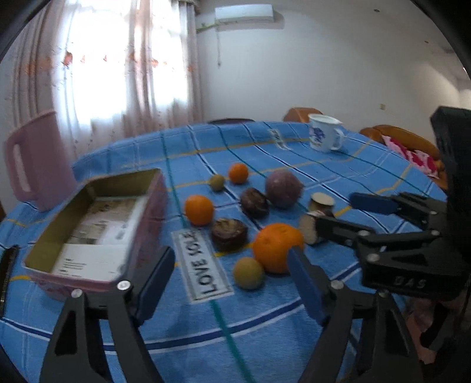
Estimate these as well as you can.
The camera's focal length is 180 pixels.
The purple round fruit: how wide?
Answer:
4.8cm.
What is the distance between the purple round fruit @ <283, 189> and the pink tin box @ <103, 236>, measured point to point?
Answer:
23.9cm.
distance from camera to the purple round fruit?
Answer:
20.9cm.
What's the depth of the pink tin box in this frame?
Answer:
19.2cm.
